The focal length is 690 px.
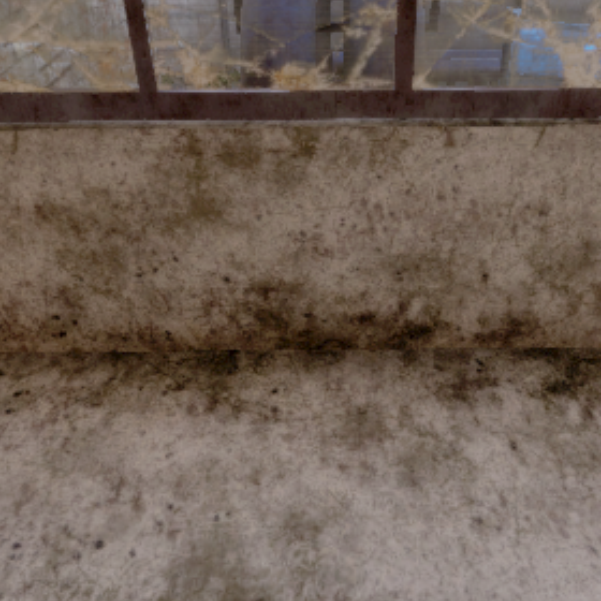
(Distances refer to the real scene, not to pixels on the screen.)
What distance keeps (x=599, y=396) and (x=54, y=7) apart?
11.2 feet

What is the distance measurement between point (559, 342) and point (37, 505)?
5.73 ft

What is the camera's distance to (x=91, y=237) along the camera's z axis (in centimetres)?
223

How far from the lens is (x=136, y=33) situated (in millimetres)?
1901

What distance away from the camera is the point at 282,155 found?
6.73ft

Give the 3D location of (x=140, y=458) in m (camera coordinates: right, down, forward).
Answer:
(-0.46, 0.47, 2.03)

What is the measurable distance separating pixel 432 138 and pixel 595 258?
2.26 feet

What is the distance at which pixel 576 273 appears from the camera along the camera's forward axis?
2214 millimetres

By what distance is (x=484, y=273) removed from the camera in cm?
223

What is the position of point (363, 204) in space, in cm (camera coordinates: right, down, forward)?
(20, -29, 212)

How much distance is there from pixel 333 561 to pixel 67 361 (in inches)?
48.9

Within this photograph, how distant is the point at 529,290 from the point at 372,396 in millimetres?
635

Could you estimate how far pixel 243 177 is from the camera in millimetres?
2094

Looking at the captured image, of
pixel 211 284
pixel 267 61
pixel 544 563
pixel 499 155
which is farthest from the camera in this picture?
pixel 267 61

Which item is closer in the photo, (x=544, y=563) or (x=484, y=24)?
(x=544, y=563)

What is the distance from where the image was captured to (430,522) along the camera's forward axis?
1777mm

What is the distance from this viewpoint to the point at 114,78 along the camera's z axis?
15.9ft

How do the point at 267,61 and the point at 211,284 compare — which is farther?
the point at 267,61

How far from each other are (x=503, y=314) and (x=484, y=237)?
12.4 inches

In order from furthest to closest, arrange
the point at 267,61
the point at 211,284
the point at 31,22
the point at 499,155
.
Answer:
the point at 267,61, the point at 31,22, the point at 211,284, the point at 499,155

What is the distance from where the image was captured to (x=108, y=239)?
2235mm

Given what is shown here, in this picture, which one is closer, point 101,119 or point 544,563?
point 544,563

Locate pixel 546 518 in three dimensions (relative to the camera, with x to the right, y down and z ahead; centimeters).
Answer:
(66, 58, 177)
